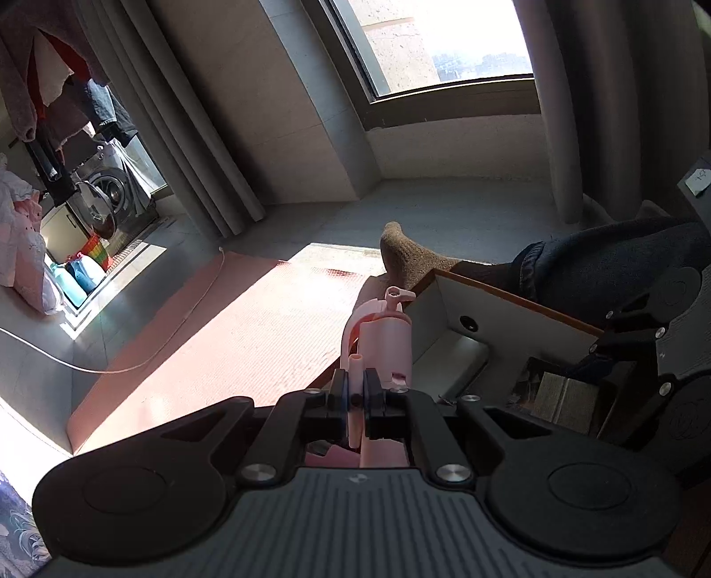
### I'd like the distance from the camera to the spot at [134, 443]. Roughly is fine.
60mm

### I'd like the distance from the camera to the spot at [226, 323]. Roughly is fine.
623mm

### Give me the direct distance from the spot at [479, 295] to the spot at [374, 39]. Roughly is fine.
682mm

